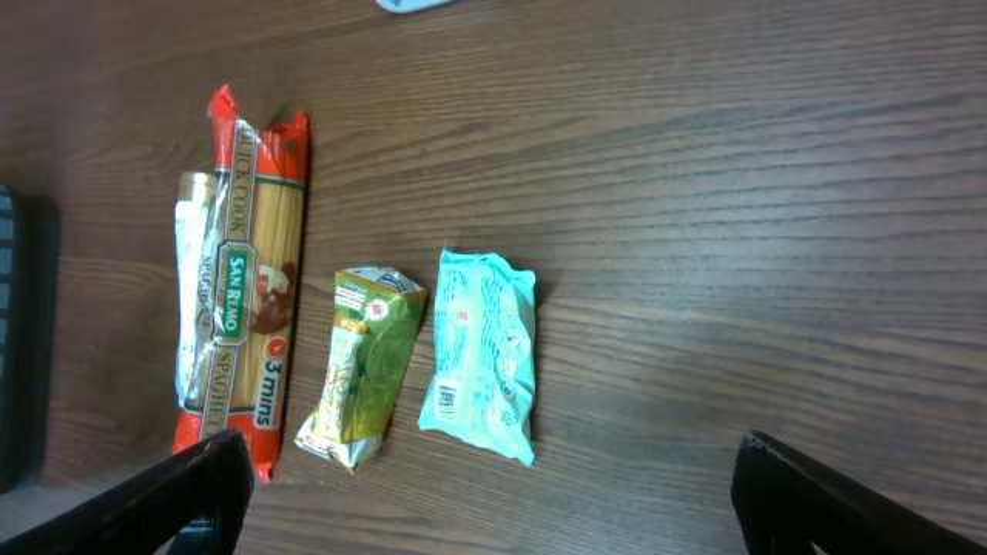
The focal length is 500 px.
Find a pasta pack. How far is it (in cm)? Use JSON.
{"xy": [241, 207], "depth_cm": 37.8}
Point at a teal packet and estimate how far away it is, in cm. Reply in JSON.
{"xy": [481, 390], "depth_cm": 31.5}
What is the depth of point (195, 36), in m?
0.490
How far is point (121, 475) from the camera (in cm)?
49.9
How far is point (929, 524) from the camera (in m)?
0.061
